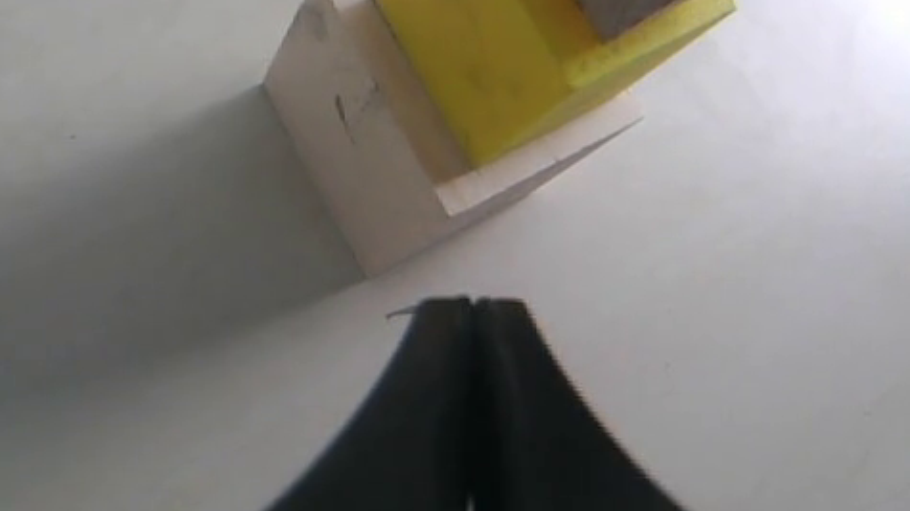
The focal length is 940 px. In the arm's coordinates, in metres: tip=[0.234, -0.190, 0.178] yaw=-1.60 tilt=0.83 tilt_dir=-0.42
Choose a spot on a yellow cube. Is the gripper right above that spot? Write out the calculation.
Yellow cube: at (506, 54)
Going straight down, the gripper lands at: (225, 450)
Error right in the image ≈ 0.039 m
Error up in the image ≈ 0.086 m
Image right, in the arm's axes = (cos(yaw), sin(yaw)) = (cos(-1.60), sin(-1.60)) = (-0.029, -1.000)
Image up, in the arm's axes = (-sin(yaw), cos(yaw)) = (1.000, -0.029)
Move = error right × image right + error up × image up = 0.039 × (-0.029, -1.000) + 0.086 × (1.000, -0.029) = (0.085, -0.041) m
Target = tip + move = (0.234, -0.190) + (0.085, -0.041) = (0.319, -0.231) m
Distance to move = √(0.085² + (-0.041)²) = 0.094 m
Lined up (within 0.02 m)? 0.094 ≥ 0.02, so no
